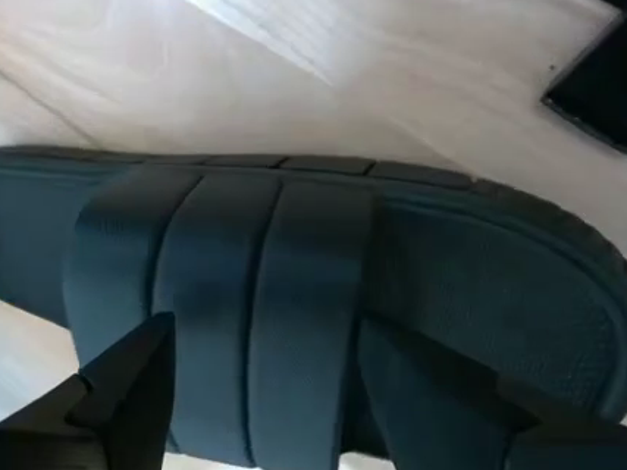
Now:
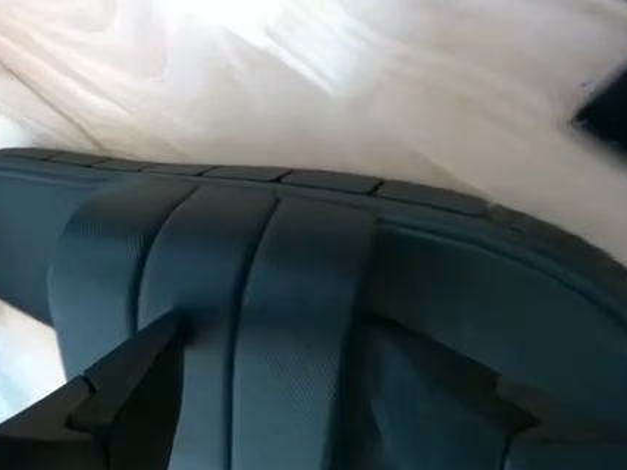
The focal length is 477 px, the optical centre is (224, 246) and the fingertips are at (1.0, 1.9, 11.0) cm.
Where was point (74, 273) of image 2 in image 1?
[88, 269]
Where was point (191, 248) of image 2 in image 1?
[203, 237]
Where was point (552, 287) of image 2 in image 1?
[532, 244]
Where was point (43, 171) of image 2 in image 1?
[41, 167]
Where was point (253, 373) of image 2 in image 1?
[266, 352]
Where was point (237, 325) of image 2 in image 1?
[251, 311]
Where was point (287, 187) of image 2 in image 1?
[287, 171]
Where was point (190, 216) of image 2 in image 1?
[199, 205]
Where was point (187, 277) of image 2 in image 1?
[200, 266]
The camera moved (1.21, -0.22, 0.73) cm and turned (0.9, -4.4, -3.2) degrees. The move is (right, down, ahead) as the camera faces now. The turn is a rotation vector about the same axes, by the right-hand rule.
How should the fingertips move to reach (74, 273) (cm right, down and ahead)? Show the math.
In image 1: (88, 269)
Lens distortion: small
With the camera's turn undone = (88, 269) rotated by (-0.9, 4.4, 3.2) degrees = (125, 270)
Parallax in x = 125 - 74 = 51 px
Pixels from centre = 125 - 224 = -99 px
Depth = (focal length × move right - pixels from centre × move ahead) / parallax = (477 × 1.21 - (-99) × 0.73) / 51 = (577.17 - (-72.27)) / 51 = 649.44 / 51 = 12.7 cm
Right of the camera = (x - centre x) × depth / focal length = (74 - 224) × 12.7 / 477 = -4.0 cm
Down from the camera = (y - centre y) × depth / focal length = (273 - 246) × 12.7 / 477 = 0.7 cm
From the fingertips = (right, down, depth) - fingertips = (-4.0, 0.7, 12.7) - (1.0, 1.9, 11.0) = (-5.0, -1.2, 1.7) cm
Between the fingers? no
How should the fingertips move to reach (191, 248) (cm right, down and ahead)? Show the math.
In image 1: (203, 237)
Lens distortion: small
With the camera's turn undone = (203, 237) rotated by (-0.9, 4.4, 3.2) degrees = (240, 244)
Parallax in x = 240 - 191 = 49 px
Pixels from centre = 240 - 224 = 16 px
Depth = (focal length × move right - pixels from centre × move ahead) / parallax = (477 × 1.21 - 16 × 0.73) / 49 = (577.17 - 11.68) / 49 = 565.49 / 49 = 11.5 cm
Right of the camera = (x - centre x) × depth / focal length = (191 - 224) × 11.5 / 477 = -0.8 cm
Down from the camera = (y - centre y) × depth / focal length = (248 - 246) × 11.5 / 477 = 0.0 cm
From the fingertips = (right, down, depth) - fingertips = (-0.8, 0.0, 11.5) - (1.0, 1.9, 11.0) = (-1.8, -1.9, 0.5) cm
Between the fingers? maybe
